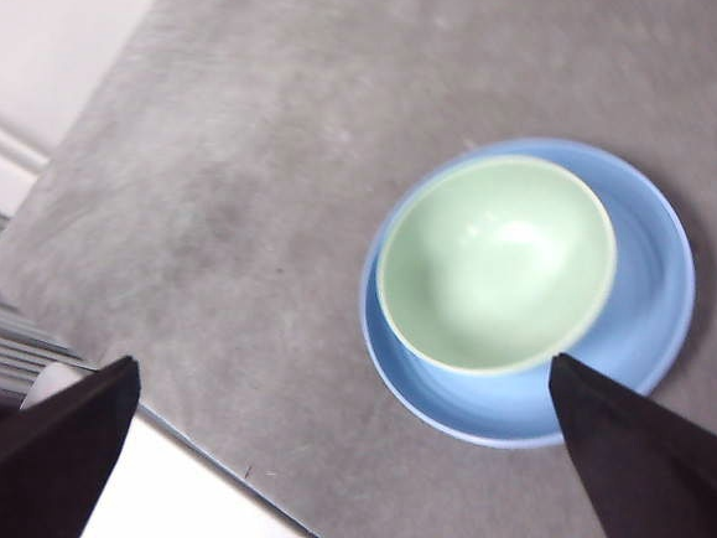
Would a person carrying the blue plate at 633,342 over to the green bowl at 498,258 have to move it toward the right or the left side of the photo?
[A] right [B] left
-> [B]
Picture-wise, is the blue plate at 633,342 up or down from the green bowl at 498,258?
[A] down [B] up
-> [A]
